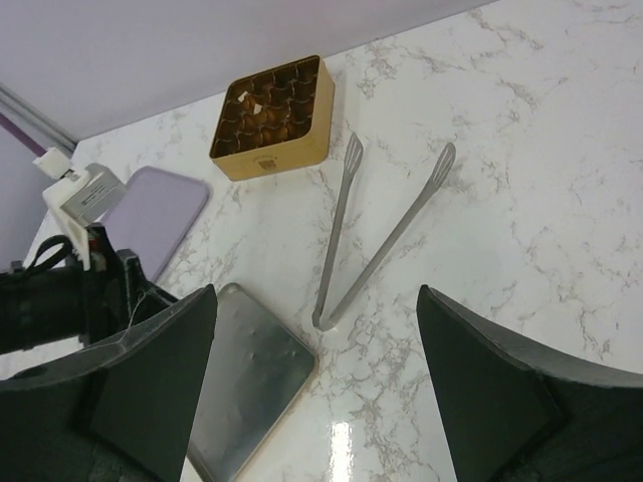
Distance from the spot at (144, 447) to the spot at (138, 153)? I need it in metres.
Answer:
Approximately 0.834 metres.
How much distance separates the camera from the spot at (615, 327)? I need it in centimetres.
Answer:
Approximately 34.9 centimetres.
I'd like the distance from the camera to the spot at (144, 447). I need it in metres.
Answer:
I'd estimate 0.088 metres.
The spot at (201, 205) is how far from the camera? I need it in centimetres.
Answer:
It's 64.9 centimetres away.
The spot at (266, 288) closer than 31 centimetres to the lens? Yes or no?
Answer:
no
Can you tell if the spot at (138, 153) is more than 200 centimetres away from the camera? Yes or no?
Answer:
no
